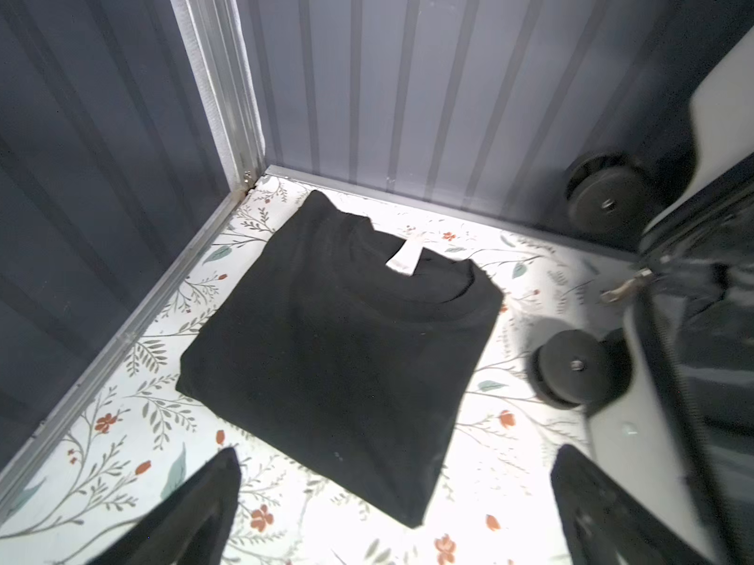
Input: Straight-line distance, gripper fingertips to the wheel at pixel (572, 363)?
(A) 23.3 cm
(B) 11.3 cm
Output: A
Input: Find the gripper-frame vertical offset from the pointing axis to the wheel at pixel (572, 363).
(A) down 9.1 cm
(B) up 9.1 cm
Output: A
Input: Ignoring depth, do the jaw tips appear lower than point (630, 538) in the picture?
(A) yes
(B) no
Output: B
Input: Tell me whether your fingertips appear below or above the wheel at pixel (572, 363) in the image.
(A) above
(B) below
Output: B
